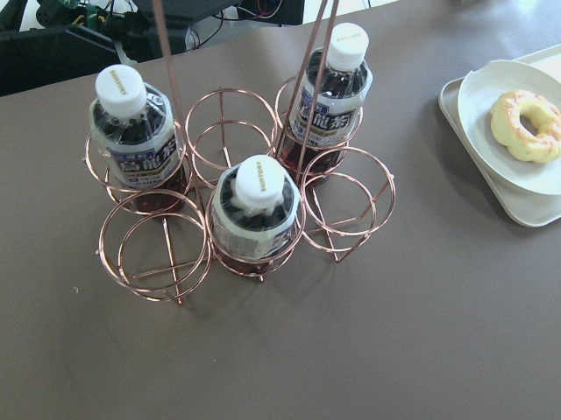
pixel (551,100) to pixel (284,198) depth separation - 260 millimetres
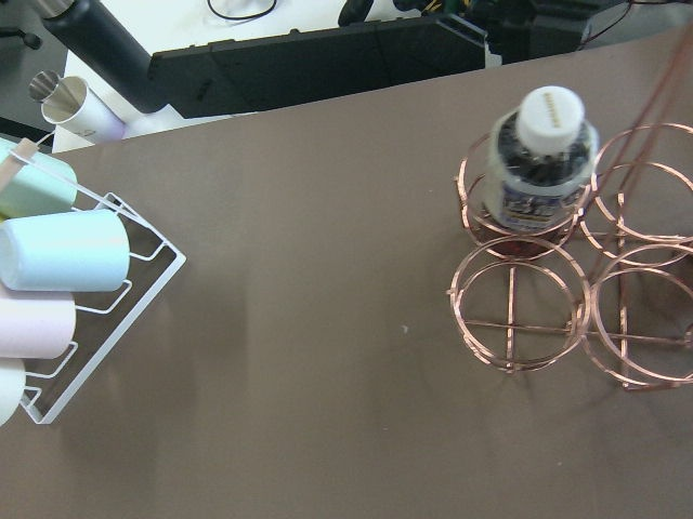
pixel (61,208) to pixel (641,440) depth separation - 77 millimetres
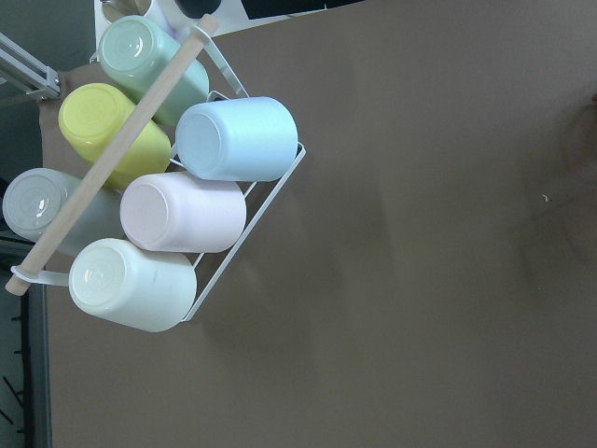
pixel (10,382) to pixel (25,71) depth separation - 708 millimetres
